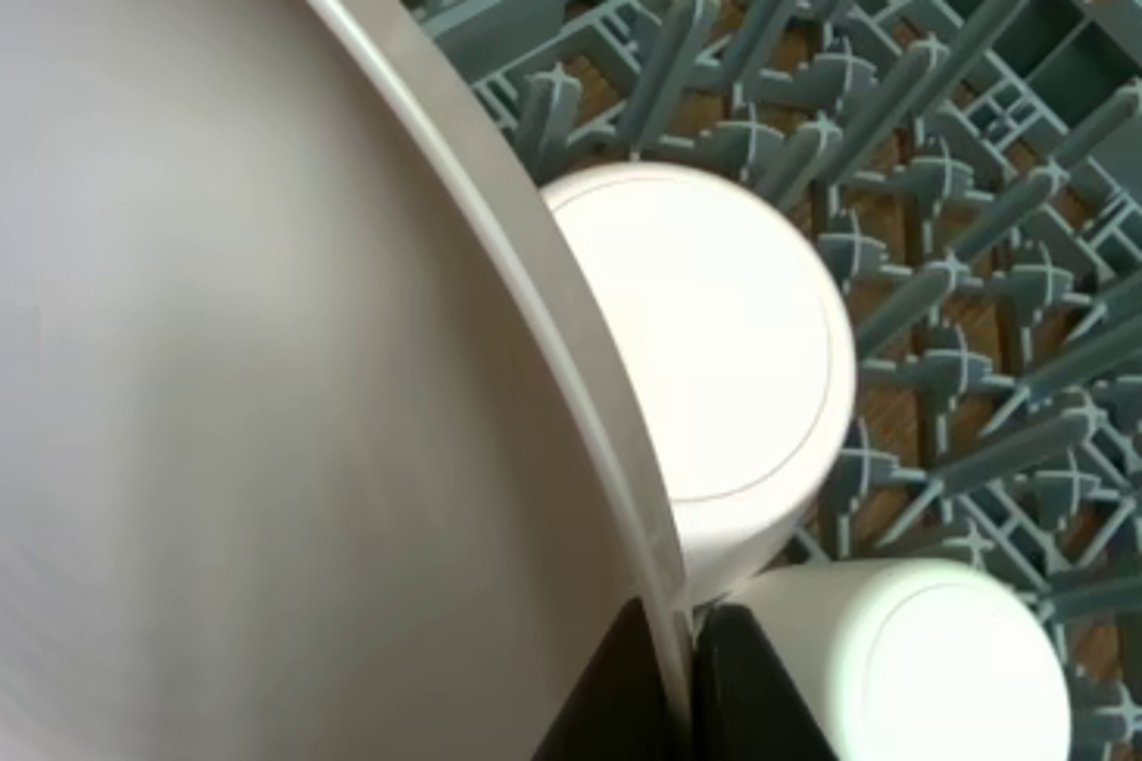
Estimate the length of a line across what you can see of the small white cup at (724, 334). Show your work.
Actual span ≈ 9.5 cm
Opposite edges: (663, 165), (794, 525)
Span in pixels = √((794 - 663)² + (525 - 165)²) = 383 px
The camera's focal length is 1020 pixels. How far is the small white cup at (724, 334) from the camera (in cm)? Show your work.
Distance = focal length × actual span / span in pixels = 1020 × 9.5 / 383 = 25.3 cm
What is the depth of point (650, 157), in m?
0.360
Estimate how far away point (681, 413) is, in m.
0.234
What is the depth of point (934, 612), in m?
0.208
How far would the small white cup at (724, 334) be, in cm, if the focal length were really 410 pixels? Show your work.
Distance = focal length × actual span / span in pixels = 410 × 9.5 / 383 = 10.2 cm
